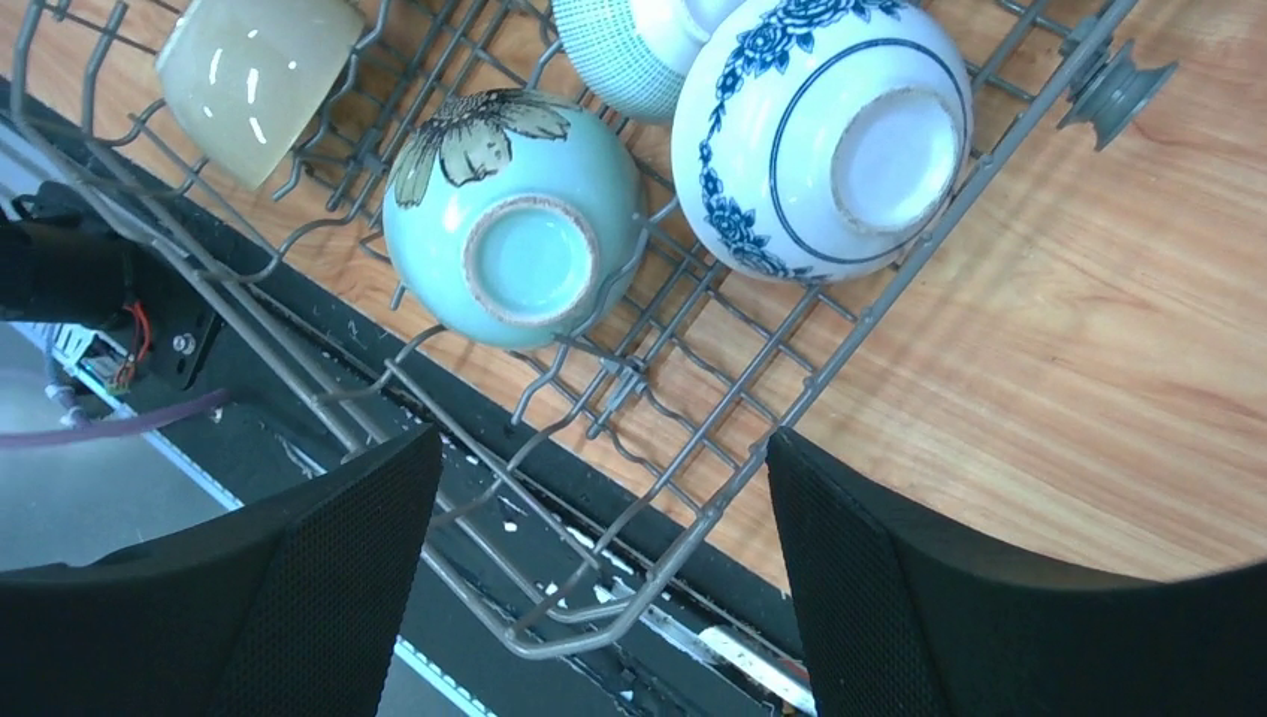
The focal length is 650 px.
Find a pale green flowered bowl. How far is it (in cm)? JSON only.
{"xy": [513, 205], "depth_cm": 23.4}
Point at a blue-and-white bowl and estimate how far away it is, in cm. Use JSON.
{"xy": [825, 108], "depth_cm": 20.3}
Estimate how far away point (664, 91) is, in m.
0.260
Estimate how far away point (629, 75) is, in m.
0.257
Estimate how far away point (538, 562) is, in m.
0.349
